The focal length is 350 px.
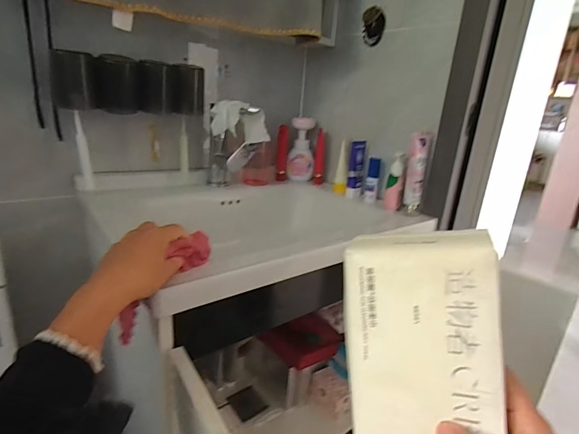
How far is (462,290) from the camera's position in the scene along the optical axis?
23.6 centimetres

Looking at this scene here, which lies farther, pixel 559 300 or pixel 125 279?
pixel 559 300

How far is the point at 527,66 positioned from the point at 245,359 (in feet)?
6.159

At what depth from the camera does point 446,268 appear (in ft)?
0.785

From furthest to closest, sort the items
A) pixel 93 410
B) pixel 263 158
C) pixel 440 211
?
pixel 263 158 → pixel 440 211 → pixel 93 410

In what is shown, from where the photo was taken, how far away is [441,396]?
244 mm

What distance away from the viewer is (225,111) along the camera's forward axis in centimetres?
76.7

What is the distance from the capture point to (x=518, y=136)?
5.995 ft

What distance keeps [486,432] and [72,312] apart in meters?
0.335

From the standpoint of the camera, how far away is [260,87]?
3.287 feet

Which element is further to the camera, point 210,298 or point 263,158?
point 263,158

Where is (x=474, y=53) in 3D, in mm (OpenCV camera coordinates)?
(346, -306, 654)

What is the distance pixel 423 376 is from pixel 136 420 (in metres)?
0.751

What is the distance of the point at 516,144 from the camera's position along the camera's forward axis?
6.080 ft

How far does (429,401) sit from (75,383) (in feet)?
0.947

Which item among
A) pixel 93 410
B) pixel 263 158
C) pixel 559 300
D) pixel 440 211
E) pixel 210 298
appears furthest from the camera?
pixel 263 158

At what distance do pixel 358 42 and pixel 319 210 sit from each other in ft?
1.407

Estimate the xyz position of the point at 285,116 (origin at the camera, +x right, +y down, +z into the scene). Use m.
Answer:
(-0.010, -0.308, 1.078)

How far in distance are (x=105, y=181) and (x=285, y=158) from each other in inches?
18.37

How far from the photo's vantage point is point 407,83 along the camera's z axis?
788 mm

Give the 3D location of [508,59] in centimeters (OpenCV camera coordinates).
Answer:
(44.8, -32.2, 71.2)

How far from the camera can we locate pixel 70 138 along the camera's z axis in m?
0.707

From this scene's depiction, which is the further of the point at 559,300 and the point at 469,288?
the point at 559,300
